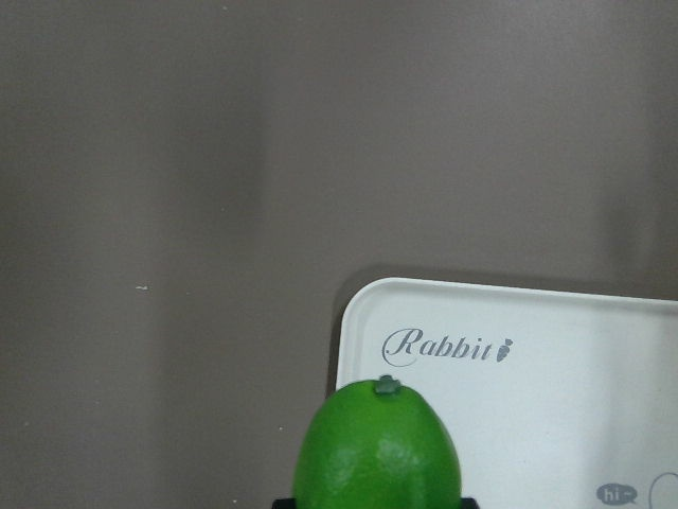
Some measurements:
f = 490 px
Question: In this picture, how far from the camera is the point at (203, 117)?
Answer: 33 cm

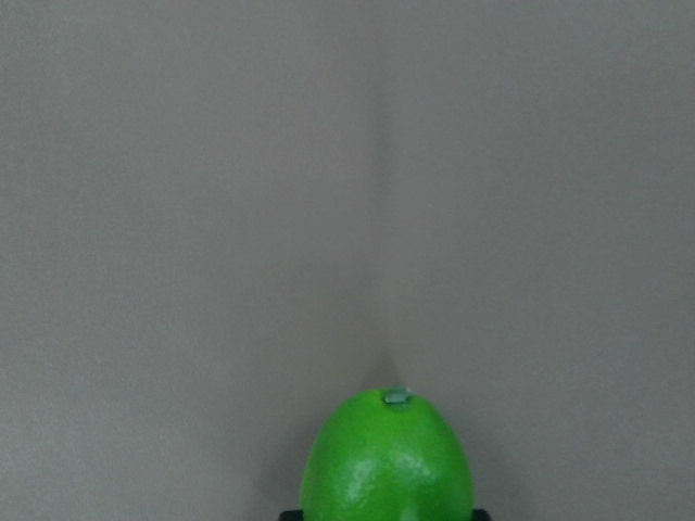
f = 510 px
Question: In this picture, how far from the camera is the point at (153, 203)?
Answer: 17 cm

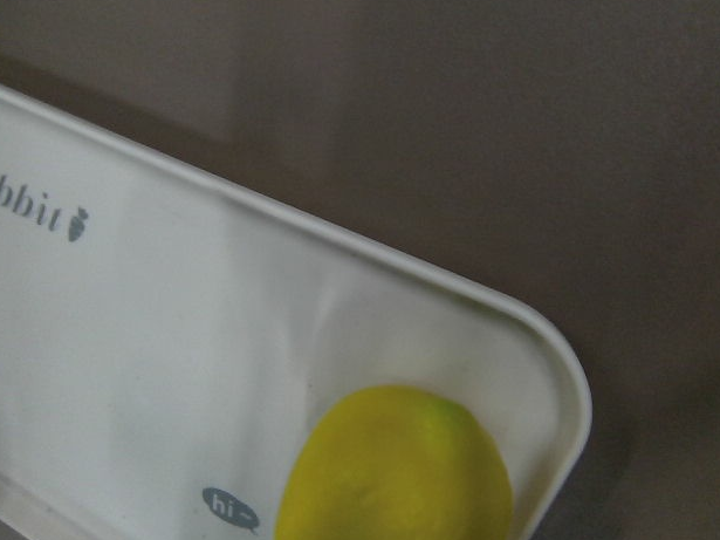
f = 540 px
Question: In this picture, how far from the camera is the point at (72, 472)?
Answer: 26 cm

